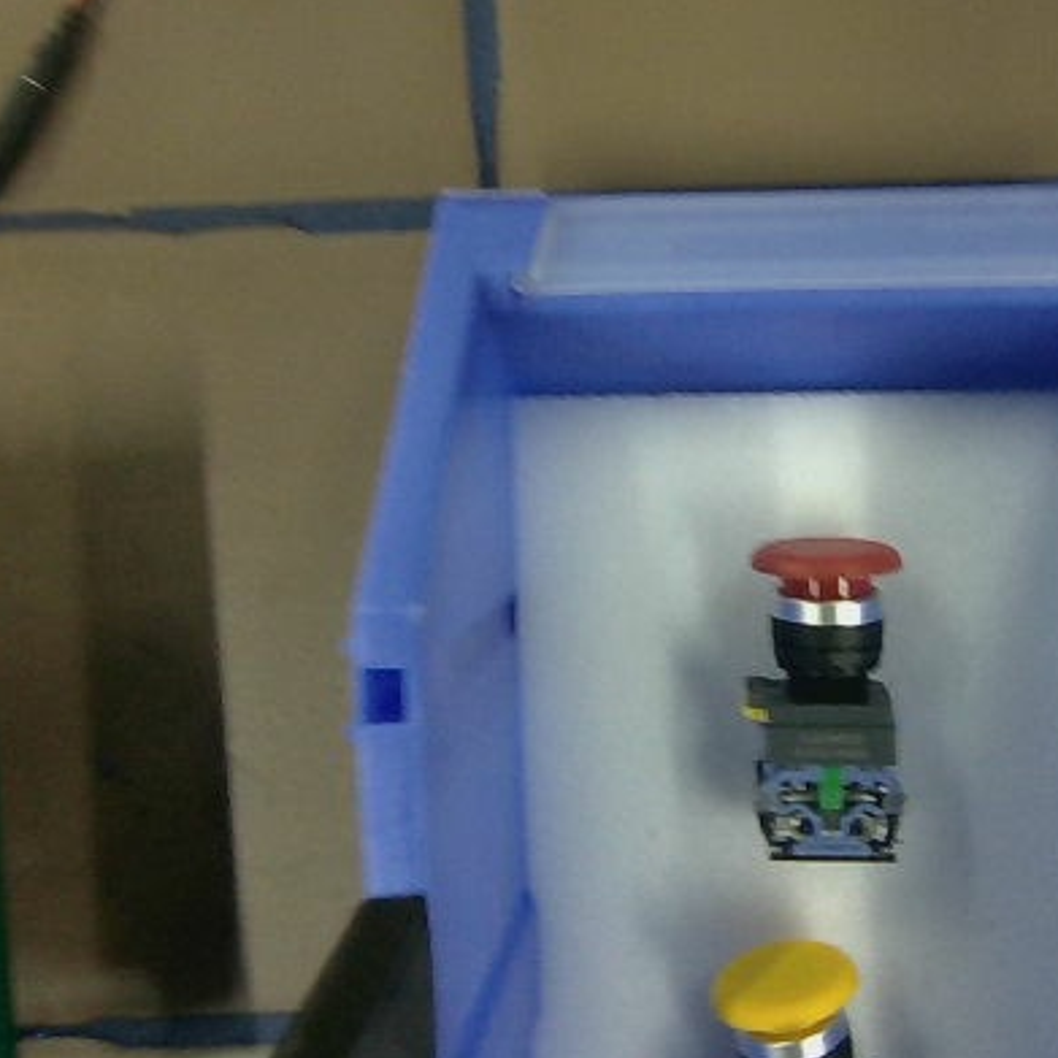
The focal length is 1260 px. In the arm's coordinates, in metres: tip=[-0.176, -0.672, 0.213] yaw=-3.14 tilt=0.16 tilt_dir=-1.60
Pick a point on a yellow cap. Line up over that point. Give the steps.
Yellow cap: at (783, 991)
Going straight down, the gripper lands at: (762, 729)
Gap right in the picture ≈ 0.004 m
Gap up in the picture ≈ -0.067 m
Picture right, in the arm's axes = (cos(yaw), sin(yaw)) = (cos(-3.14), sin(-3.14)) = (-1.000, -0.002)
Picture up, in the arm's axes = (-sin(yaw), cos(yaw)) = (0.002, -1.000)
Move = gap right × picture right + gap up × picture up = 0.004 × (-1.000, -0.002) + (-0.067) × (0.002, -1.000) = (-0.004, 0.067) m
New position = tip + move = (-0.176, -0.672) + (-0.004, 0.067) = (-0.180, -0.605) m
Distance to move = √((-0.004)² + 0.067²) = 0.067 m
Lined up before the move (within 0.02 m)? 0.067 ≥ 0.02, so no
